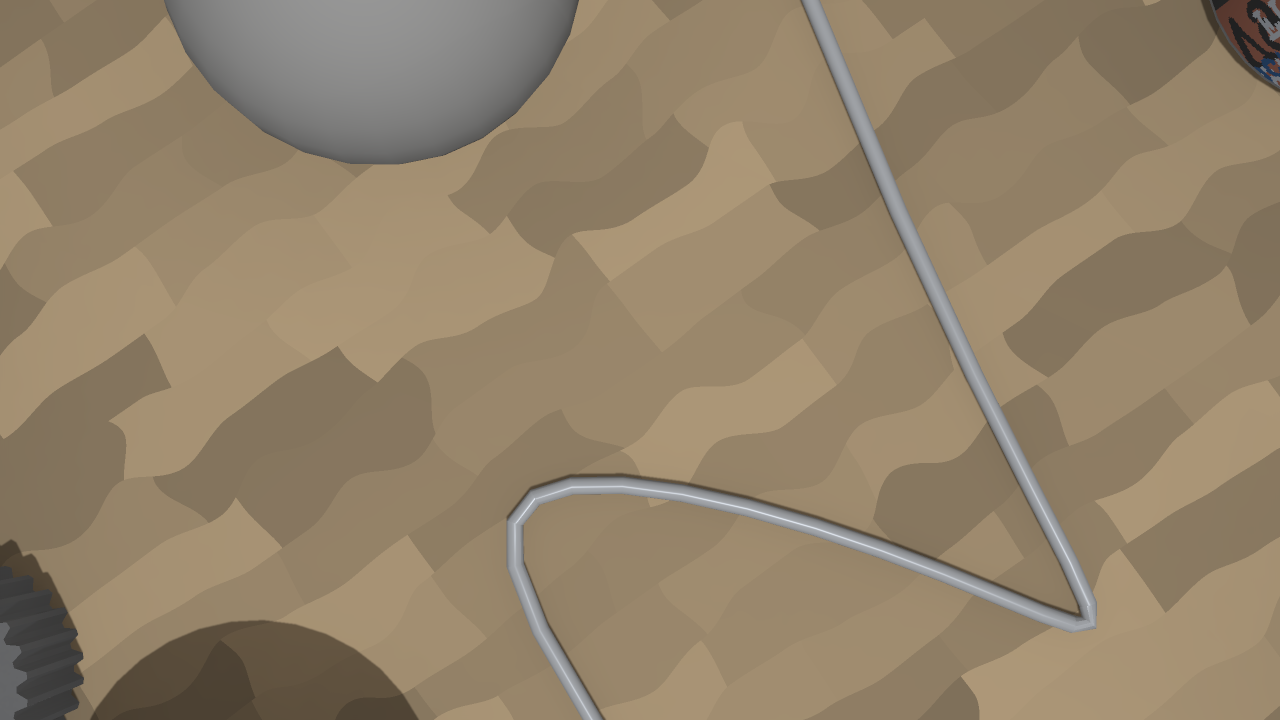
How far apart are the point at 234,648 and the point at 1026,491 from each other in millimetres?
144

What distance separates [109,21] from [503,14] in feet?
0.313

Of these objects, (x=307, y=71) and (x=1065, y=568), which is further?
(x=1065, y=568)

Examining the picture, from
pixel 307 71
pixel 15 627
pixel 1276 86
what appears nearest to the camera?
pixel 307 71

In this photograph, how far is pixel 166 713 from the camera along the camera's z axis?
240 mm

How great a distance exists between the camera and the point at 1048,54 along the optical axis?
24.8cm

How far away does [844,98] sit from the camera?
0.245 meters

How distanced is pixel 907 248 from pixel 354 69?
0.105 metres

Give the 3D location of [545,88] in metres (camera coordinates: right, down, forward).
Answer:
(-0.017, -0.050, 0.248)

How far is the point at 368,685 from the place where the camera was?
0.240m

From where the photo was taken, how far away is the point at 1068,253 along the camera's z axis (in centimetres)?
24.6

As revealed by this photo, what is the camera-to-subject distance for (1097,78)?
0.248 meters

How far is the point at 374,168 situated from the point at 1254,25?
0.158 metres

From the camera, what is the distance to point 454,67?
19.6cm

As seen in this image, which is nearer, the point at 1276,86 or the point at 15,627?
the point at 15,627

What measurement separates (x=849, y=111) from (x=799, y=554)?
81 millimetres

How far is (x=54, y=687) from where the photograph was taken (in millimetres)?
229

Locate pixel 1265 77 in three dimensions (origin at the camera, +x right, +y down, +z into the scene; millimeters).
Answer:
(113, -51, 243)

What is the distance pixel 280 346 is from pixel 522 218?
0.163 feet

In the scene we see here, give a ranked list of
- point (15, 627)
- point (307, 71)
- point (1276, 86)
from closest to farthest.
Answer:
point (307, 71)
point (15, 627)
point (1276, 86)

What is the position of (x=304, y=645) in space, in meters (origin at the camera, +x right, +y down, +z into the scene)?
(-0.060, 0.051, 0.240)

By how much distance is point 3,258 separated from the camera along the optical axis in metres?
0.245

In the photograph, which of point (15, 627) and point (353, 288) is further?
point (353, 288)
